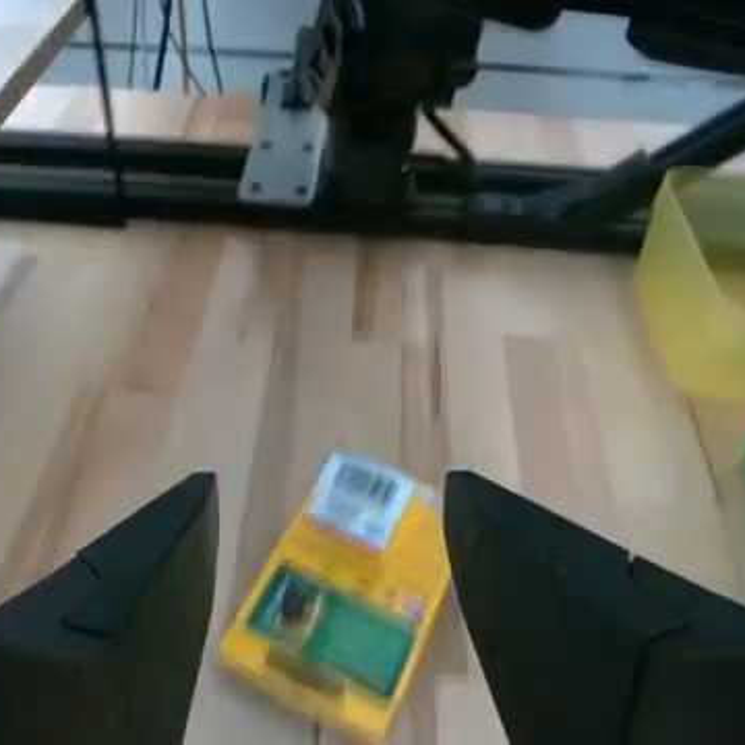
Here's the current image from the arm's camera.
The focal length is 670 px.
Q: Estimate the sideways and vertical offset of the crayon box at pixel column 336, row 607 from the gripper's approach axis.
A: 0.6in to the right and 4.9in down.
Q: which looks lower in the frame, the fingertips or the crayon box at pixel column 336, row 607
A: The crayon box at pixel column 336, row 607.
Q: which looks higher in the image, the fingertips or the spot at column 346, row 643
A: The fingertips.
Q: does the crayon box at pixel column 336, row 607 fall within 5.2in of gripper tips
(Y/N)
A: N.
